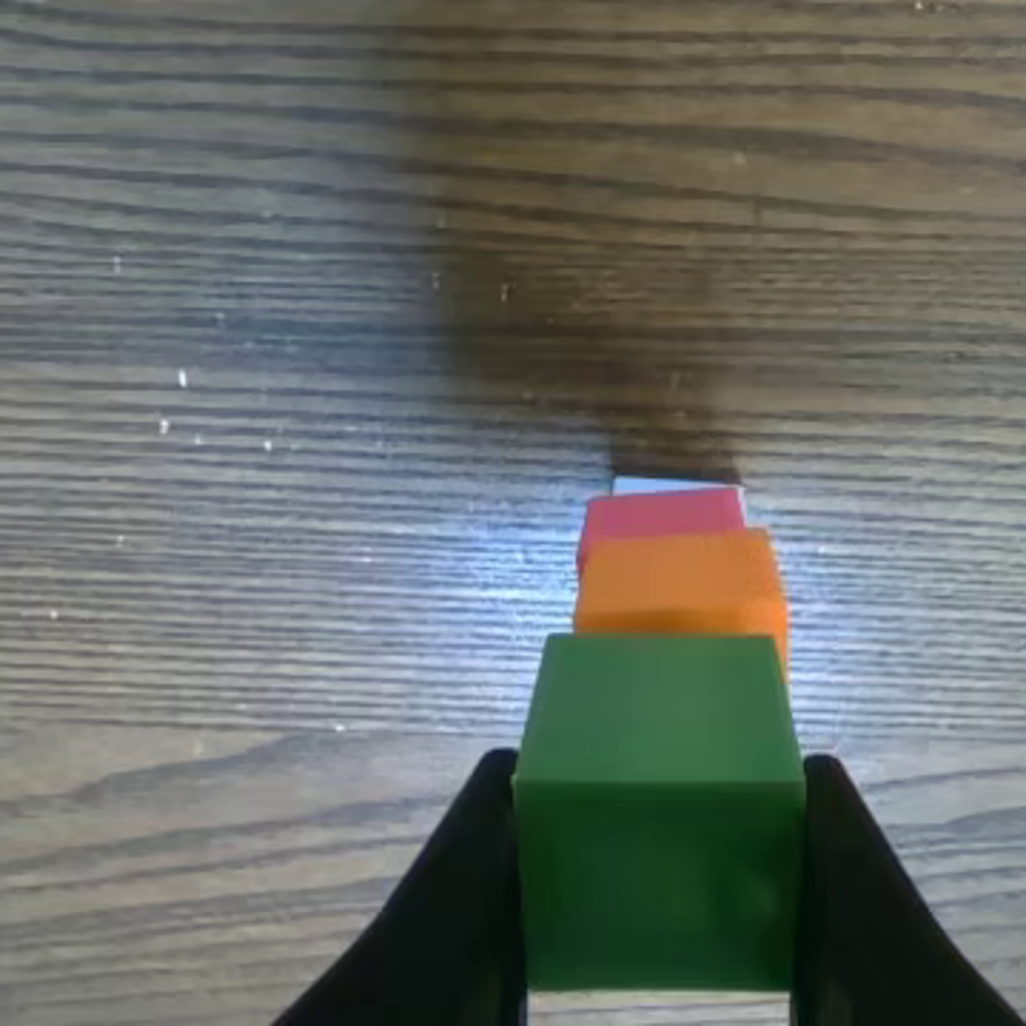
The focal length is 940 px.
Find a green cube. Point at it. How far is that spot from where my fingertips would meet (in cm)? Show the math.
Where the fingertips would meet: pixel (653, 809), depth ≈ 9.9 cm
Green cube: pixel (659, 768), depth ≈ 8.7 cm
Ahead = object depth − fingertip depth = 8.7 − 9.9 = -1.2 cm
Right of the fingertips ≈ 0.1 cm
Down from the fingertips ≈ -0.8 cm
Straight-line distance = √(ahead² + right² + down²) = √((-1.2)² + 0.1² + (-0.8)²) = 1.4 cm
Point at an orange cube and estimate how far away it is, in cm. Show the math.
Location: (671, 582)
Opposite edges: (588, 566), (785, 599)
Size in pixels = √((785 − 588)² + (599 − 566)²) = 200 px
Physical size ≈ 2.8 cm
Distance = focal length × physical size / size in pixels = 940 × 2.8 / 200 = 13.2 cm
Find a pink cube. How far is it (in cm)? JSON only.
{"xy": [702, 511], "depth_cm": 15.3}
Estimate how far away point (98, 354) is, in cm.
18.1
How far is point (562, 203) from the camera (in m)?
0.171
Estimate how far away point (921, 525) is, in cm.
19.1
